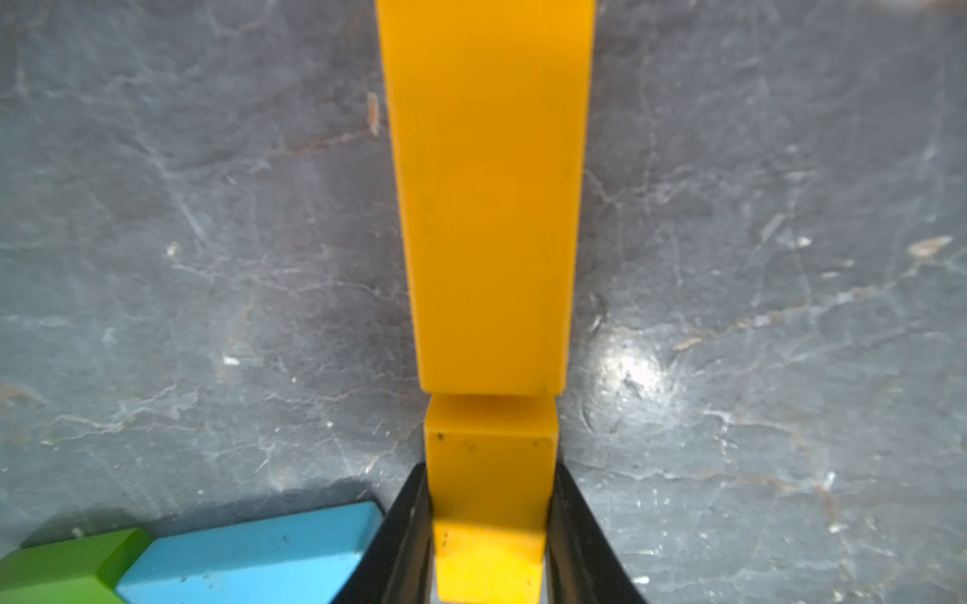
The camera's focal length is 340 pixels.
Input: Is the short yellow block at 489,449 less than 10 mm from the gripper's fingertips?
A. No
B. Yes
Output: A. No
